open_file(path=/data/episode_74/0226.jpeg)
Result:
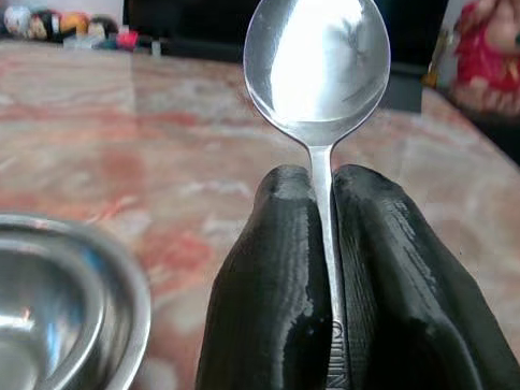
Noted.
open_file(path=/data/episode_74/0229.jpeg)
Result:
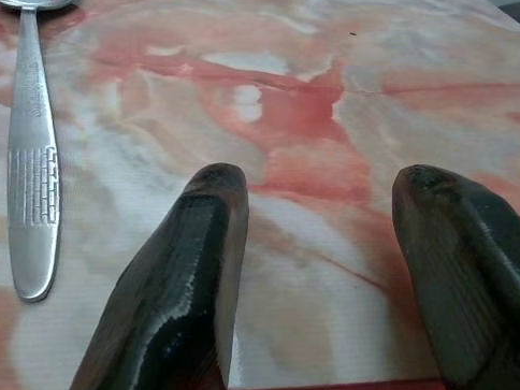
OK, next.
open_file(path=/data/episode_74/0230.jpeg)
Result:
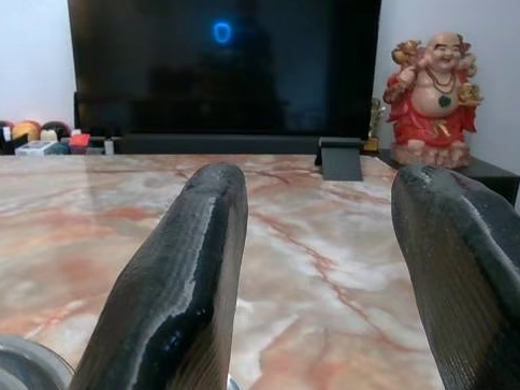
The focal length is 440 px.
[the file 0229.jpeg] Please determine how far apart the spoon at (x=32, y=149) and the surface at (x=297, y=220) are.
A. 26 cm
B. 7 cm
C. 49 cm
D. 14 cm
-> B.
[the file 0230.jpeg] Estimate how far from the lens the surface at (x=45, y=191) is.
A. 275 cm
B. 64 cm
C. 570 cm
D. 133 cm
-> B.
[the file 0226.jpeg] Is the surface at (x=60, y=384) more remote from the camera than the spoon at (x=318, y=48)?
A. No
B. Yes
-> B.
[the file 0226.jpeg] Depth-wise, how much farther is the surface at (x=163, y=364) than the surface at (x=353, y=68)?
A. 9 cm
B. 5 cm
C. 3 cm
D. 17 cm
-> A.
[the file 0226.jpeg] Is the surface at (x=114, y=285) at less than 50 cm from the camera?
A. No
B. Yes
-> B.
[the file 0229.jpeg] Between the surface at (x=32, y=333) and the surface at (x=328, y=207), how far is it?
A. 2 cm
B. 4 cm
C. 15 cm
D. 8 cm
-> D.
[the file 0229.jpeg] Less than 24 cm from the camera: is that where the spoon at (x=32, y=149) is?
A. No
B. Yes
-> B.
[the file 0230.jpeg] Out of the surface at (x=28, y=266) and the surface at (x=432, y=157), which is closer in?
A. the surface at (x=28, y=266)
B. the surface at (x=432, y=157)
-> A.
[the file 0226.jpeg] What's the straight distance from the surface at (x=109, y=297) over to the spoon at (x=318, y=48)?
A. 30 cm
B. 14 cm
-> B.
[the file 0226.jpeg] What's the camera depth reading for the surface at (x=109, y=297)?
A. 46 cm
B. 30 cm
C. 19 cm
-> C.
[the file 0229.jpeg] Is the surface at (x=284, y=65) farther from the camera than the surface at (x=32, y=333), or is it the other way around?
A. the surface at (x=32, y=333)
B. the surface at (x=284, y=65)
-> B.
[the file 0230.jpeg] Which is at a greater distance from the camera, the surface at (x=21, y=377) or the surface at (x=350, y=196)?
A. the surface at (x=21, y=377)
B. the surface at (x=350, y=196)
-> B.
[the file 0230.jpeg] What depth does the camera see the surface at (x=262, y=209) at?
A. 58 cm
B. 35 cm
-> A.
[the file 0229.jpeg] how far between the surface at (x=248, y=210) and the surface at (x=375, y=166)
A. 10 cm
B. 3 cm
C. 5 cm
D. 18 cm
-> C.
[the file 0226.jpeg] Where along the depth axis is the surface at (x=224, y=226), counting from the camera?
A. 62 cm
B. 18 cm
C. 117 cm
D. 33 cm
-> D.
